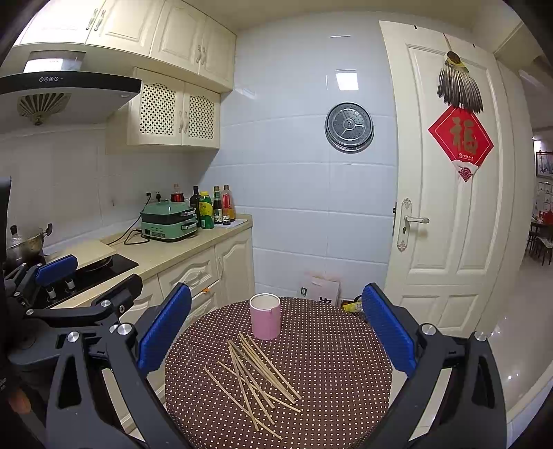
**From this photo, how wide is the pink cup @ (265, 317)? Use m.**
Around 0.078 m.

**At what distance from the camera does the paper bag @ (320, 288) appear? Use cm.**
Around 119.9 cm.

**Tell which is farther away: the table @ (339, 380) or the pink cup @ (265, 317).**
The pink cup.

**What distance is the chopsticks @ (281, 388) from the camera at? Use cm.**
Around 35.1 cm.

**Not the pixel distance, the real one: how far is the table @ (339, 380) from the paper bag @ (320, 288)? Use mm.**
Around 841 mm.

